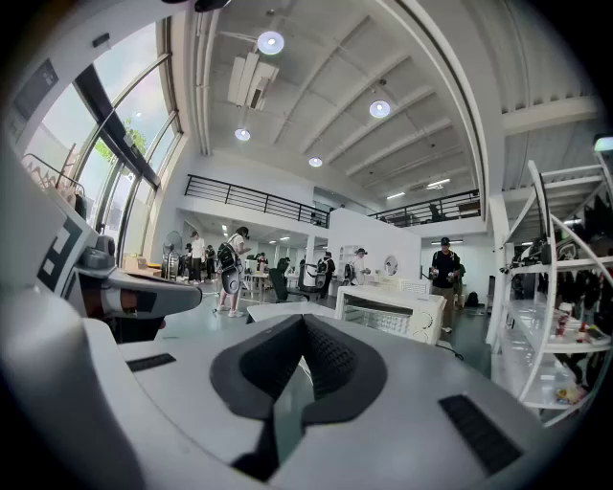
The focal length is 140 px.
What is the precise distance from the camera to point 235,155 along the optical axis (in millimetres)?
4876

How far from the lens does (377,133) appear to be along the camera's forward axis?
390.9 cm

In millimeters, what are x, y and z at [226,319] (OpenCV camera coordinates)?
(-1321, 1274, 2094)

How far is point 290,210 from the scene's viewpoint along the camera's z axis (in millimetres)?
5713

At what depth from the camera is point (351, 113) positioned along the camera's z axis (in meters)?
3.468

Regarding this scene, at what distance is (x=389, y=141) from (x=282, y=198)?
453.5cm

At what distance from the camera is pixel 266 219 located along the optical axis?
5301 millimetres

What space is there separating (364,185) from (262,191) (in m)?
4.844

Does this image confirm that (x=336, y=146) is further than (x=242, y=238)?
Yes

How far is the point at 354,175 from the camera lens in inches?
245.08

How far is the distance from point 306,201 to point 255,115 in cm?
381.7

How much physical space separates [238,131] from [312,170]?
335.7cm

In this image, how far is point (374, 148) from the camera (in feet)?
14.978

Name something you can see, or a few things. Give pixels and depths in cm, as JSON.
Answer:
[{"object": "oven", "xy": [388, 311], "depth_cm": 47.4}]

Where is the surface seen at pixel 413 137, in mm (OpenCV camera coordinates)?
(3494, -3442, 3414)

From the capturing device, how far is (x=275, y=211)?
5487 millimetres

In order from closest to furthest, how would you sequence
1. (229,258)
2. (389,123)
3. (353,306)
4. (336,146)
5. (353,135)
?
(353,306)
(229,258)
(389,123)
(353,135)
(336,146)

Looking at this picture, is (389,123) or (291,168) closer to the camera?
(389,123)
